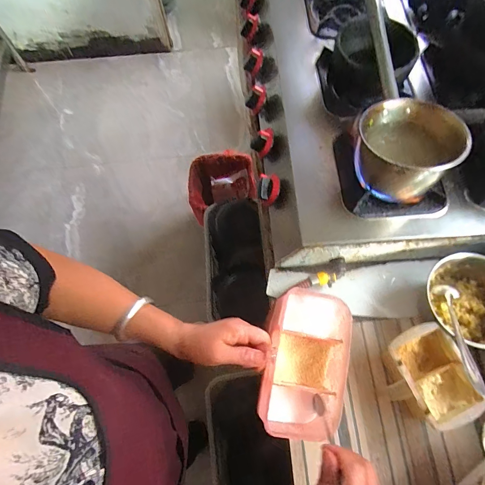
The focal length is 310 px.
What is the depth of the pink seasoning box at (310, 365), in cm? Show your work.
Opposite edges: (315, 288), (296, 440)
True size: about 20.4 cm
Size in the image = sqrt((315 - 296)^2 + (440 - 288)^2) = 153 px
Distance from the camera = focal length * true size / size in the image = 310 * 20.4 / 153 = 41.3 cm
